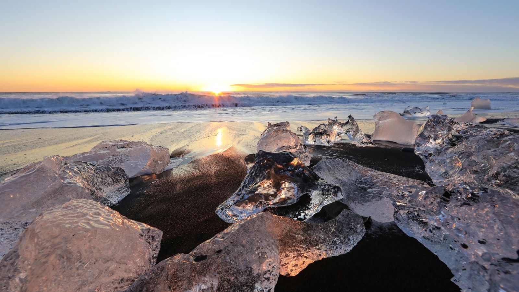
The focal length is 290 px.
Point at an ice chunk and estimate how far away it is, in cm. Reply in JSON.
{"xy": [253, 255], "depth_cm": 69.2}
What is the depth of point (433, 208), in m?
0.797
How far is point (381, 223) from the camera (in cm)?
95.3
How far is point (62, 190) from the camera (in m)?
1.007
